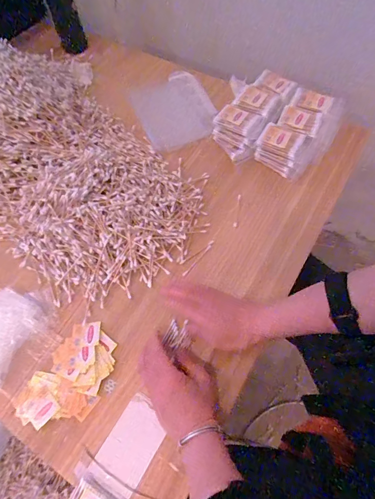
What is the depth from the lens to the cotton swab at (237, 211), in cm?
60.9
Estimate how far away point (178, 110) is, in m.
0.739
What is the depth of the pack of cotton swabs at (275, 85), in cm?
68.1
